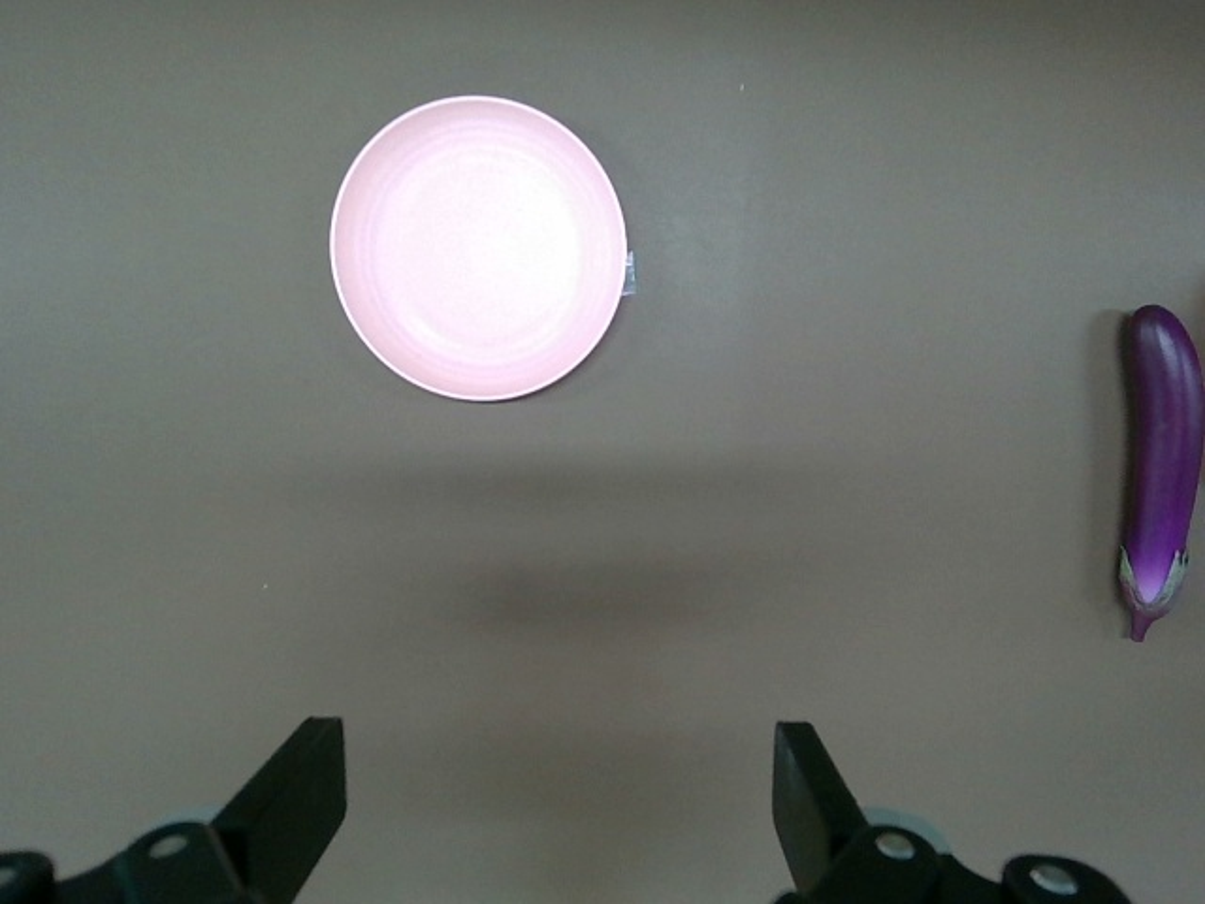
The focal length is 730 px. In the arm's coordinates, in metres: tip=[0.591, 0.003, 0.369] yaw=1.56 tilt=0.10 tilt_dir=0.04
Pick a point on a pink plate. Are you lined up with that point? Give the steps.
Pink plate: pixel (479, 240)
Going straight down, the gripper lands at: (591, 448)
Error right in the picture: about -0.074 m
Error up in the picture: about 0.147 m
Picture right, in the arm's axes = (cos(yaw), sin(yaw)) = (cos(1.56), sin(1.56)) = (0.011, 1.000)
Picture up, in the arm's axes = (-sin(yaw), cos(yaw)) = (-1.000, 0.011)
Move = error right * picture right + error up * picture up = -0.074 * (0.011, 1.000) + 0.147 * (-1.000, 0.011) = (-0.148, -0.072) m
New position = tip + move = (0.591, 0.003) + (-0.148, -0.072) = (0.443, -0.069) m
Length of the move = sqrt((-0.148)^2 + (-0.072)^2) = 0.165 m
Lined up (within 0.02 m)? 0.165 >= 0.02, so no
